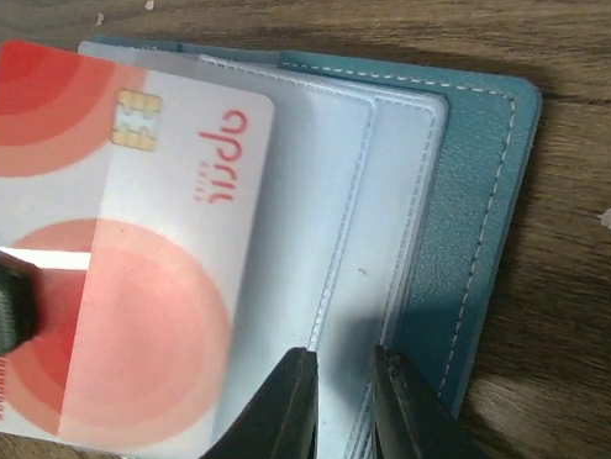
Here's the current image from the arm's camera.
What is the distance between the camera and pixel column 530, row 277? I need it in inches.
3.3in.

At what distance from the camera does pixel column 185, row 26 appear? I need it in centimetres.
15.1cm.

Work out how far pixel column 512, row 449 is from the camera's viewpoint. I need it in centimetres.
8.6cm.

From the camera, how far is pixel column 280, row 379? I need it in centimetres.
7.9cm.

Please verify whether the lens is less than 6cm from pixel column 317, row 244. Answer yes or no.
No.

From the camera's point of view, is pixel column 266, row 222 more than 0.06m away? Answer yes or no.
Yes.

